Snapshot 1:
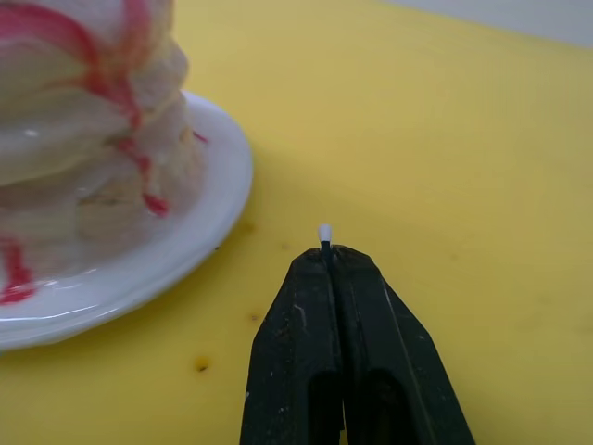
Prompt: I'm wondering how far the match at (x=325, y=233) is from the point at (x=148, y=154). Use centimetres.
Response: 5.6 cm

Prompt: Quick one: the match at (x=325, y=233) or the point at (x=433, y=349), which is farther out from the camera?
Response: the match at (x=325, y=233)

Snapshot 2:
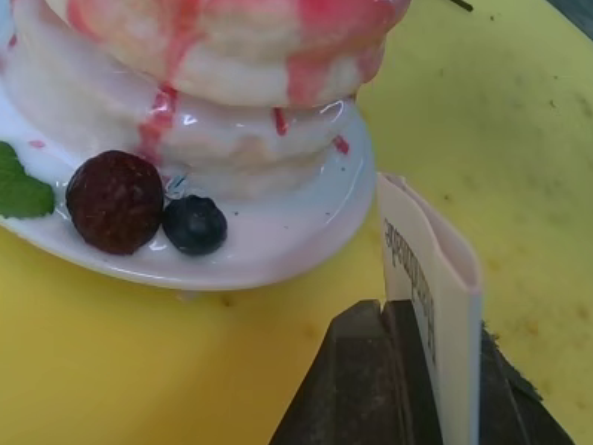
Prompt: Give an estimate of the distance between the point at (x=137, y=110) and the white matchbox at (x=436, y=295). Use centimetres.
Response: 7.9 cm

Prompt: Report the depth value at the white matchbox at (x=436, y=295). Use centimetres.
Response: 6.6 cm

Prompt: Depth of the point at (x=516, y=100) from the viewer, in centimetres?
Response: 28.4 cm

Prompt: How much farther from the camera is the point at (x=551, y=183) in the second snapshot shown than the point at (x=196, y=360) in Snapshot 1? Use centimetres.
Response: 15.5 cm

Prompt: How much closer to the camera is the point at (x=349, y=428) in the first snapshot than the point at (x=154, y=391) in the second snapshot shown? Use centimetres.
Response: 5.5 cm

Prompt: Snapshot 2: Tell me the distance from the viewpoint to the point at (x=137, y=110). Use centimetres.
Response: 12.1 cm

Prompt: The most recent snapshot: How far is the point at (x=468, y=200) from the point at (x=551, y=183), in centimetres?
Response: 6.0 cm

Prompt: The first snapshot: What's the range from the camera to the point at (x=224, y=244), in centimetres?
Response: 12.0 cm

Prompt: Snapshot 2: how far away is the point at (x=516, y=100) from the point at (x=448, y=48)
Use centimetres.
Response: 4.2 cm

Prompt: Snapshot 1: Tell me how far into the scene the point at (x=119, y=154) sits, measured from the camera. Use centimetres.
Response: 8.3 cm

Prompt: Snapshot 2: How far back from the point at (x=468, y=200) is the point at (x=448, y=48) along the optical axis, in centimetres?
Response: 7.5 cm

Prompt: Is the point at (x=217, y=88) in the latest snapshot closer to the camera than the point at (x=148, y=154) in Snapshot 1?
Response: no

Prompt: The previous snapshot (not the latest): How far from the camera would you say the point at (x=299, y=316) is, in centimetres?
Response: 6.7 cm

